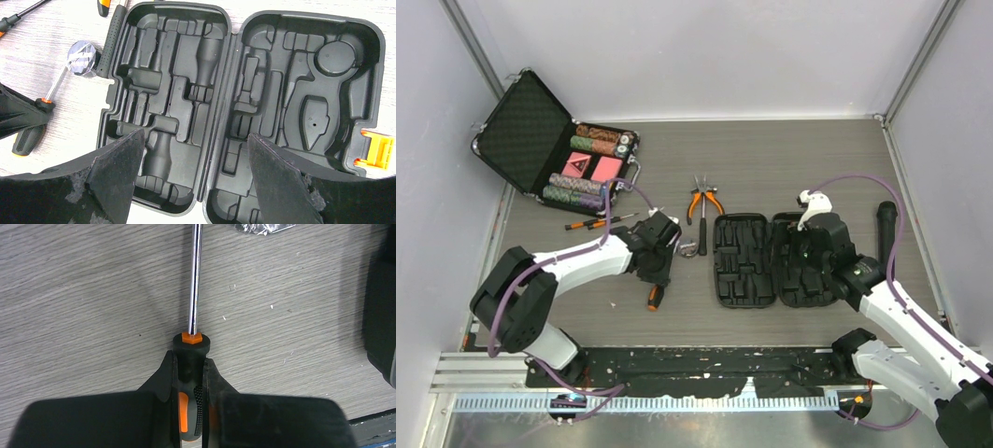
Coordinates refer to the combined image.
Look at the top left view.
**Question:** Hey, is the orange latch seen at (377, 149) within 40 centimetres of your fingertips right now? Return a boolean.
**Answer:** true

